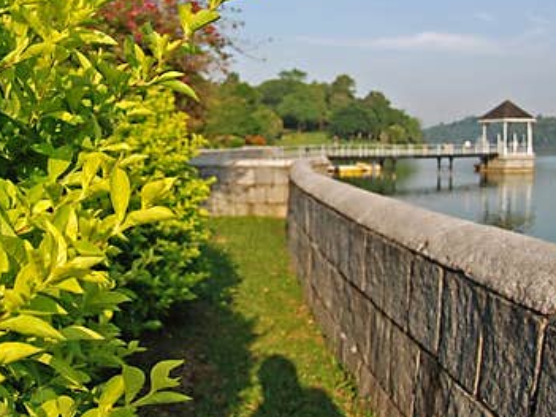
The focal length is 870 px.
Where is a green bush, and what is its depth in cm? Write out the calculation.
Position in the image: (175, 238)
Edges: (152, 330), (168, 92)
Apparent size = sqrt((168 - 152)^2 + (330 - 92)^2) = 239 px
Real size: about 125.9 cm
Depth = focal length * real size / apparent size = 870 * 125.9 / 239 = 458.3 cm
